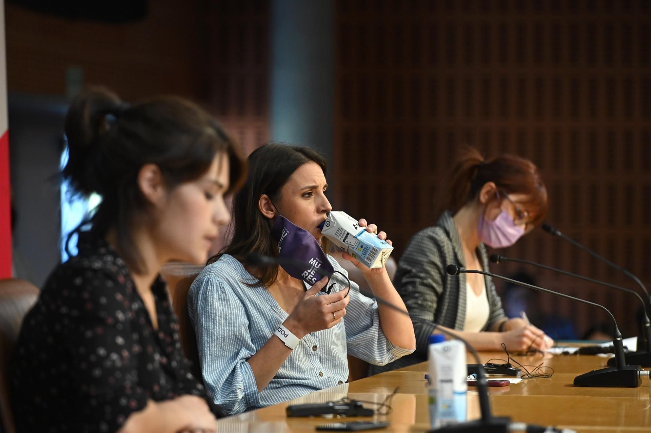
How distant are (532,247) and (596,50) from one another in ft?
6.30

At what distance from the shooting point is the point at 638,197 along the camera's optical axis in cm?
1383

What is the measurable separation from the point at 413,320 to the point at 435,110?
26.0ft

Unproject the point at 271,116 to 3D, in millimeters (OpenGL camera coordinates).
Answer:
(-490, 900, -13602)

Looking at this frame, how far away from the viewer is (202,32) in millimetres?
14867

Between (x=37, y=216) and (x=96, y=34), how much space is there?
5.83 ft

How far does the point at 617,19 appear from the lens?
45.5 feet

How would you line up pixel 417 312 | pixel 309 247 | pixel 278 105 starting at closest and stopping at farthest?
pixel 309 247 < pixel 417 312 < pixel 278 105

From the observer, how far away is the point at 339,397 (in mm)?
3908

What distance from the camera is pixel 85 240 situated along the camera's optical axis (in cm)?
300

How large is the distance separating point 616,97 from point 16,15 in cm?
548

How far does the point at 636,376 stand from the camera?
4437 millimetres

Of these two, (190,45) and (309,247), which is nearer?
(309,247)

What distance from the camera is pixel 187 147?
292cm

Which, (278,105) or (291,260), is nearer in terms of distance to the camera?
(291,260)

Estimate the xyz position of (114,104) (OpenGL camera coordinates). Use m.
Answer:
(-0.43, 0.23, -3.04)

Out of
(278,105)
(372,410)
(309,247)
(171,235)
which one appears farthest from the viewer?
(278,105)

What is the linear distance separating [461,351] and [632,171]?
1123 cm

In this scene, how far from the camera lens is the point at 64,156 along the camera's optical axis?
3.16 meters

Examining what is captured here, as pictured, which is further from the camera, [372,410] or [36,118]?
[36,118]

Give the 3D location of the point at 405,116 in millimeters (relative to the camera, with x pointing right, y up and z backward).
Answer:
(761, 948, -14336)

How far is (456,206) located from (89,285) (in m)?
4.75

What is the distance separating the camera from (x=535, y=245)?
13.8 meters
